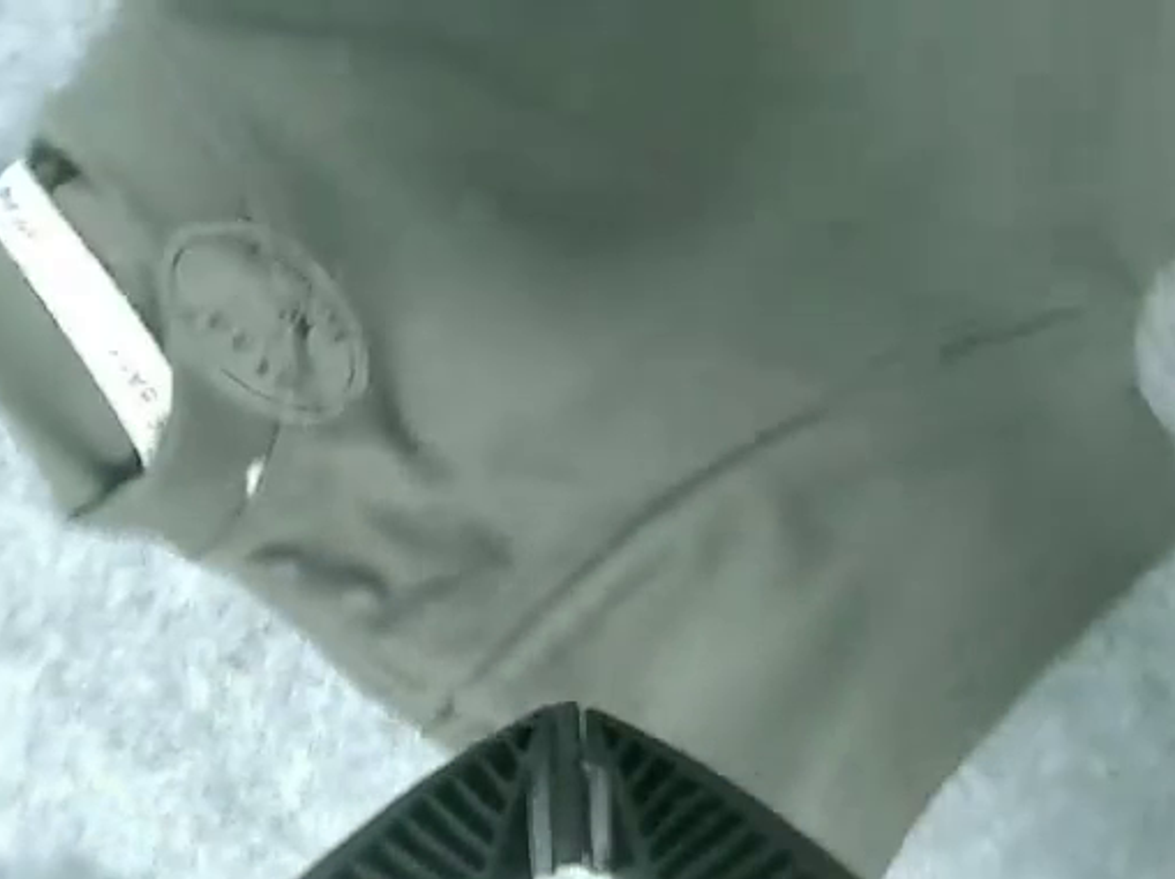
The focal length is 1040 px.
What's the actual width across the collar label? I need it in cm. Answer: 1.2
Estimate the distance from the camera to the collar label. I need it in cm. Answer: 17.5
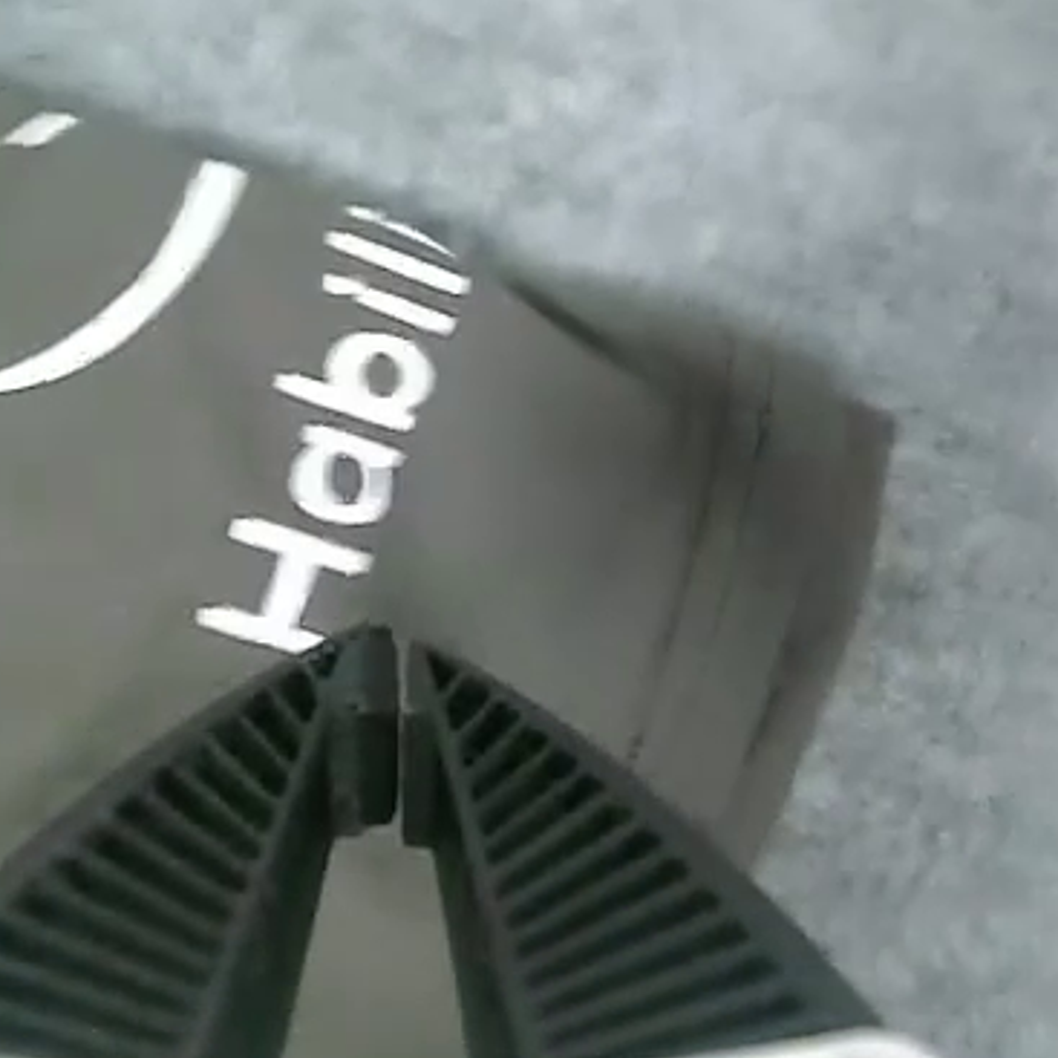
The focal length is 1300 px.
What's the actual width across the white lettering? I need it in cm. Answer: 1.6
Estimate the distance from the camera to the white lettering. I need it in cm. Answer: 19.7
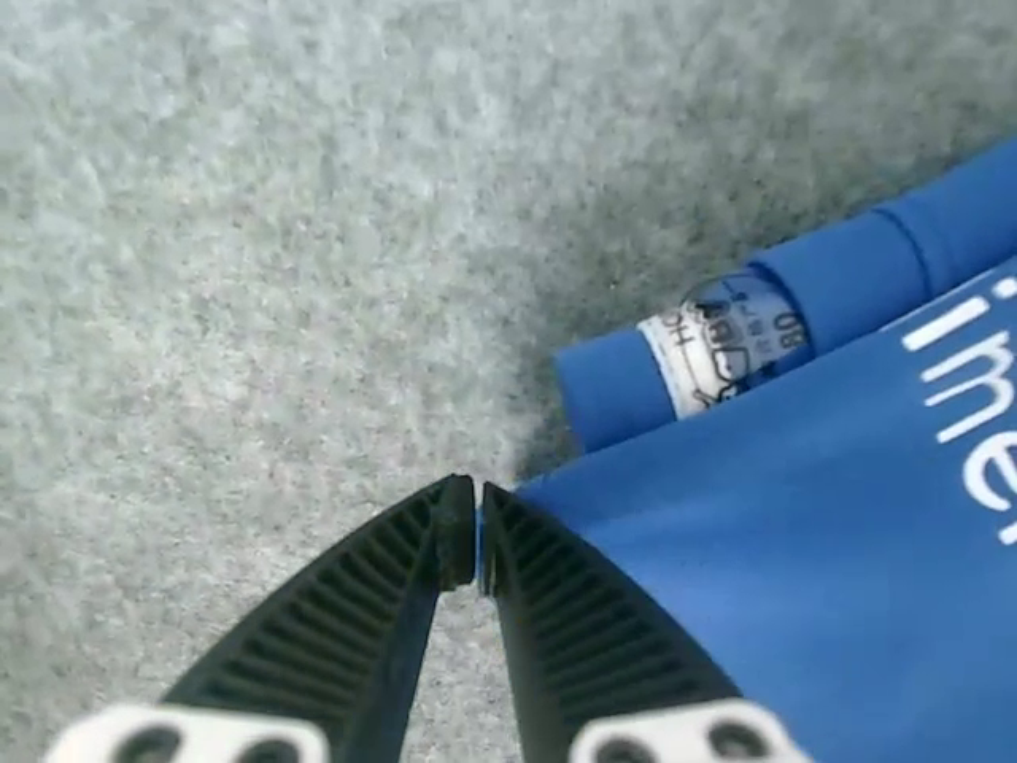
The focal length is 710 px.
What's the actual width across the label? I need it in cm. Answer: 2.5
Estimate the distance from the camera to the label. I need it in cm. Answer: 12.4
